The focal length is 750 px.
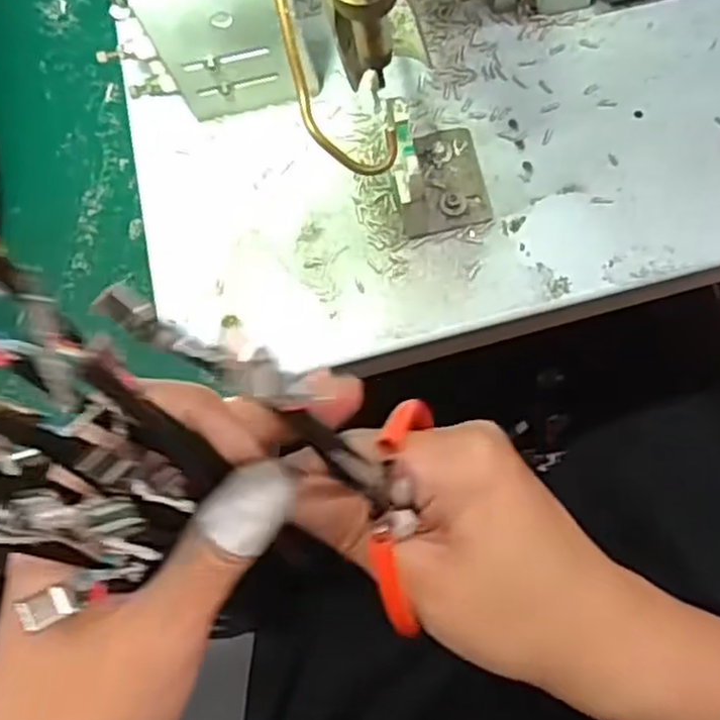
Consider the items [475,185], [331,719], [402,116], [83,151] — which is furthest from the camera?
[331,719]

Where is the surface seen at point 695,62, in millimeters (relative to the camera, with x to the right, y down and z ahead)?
(164, -146, 342)

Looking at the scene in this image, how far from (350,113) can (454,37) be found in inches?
2.61

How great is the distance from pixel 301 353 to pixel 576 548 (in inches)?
5.58

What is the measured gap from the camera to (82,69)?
0.40m

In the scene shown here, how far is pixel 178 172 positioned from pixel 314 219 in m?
0.07

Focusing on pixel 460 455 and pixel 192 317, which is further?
pixel 192 317

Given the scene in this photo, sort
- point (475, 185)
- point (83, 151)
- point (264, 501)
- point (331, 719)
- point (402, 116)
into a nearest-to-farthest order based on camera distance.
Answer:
point (264, 501) < point (402, 116) < point (475, 185) < point (83, 151) < point (331, 719)

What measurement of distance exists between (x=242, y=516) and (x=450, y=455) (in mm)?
62

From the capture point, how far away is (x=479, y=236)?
33.3 cm

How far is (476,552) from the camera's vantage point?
0.23 metres

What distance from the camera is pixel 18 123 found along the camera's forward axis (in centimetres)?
39.2

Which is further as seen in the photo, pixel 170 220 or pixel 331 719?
pixel 331 719

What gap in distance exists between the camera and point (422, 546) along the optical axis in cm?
23.3

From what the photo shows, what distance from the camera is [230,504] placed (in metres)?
0.21

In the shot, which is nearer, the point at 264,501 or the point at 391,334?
the point at 264,501

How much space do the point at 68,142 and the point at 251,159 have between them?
0.10 m

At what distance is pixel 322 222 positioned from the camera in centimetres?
34.4

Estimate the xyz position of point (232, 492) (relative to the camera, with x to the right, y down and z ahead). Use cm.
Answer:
(-3.3, 3.5, 21.1)

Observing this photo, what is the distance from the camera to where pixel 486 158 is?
342 mm

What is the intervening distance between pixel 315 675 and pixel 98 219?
0.29 meters

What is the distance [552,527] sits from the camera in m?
0.24

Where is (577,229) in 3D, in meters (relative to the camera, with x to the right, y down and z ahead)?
(0.098, -0.059, 0.329)
